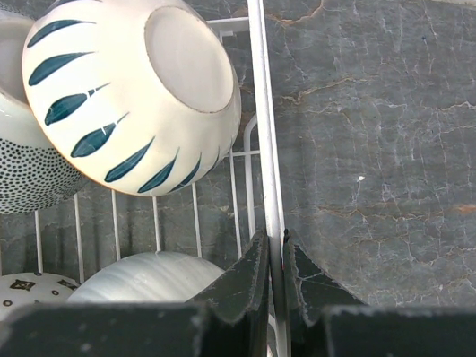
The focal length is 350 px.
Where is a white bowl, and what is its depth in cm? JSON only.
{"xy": [131, 81], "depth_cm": 14.3}
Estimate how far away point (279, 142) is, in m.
0.28
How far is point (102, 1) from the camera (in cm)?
14.6
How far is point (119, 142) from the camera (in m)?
0.15
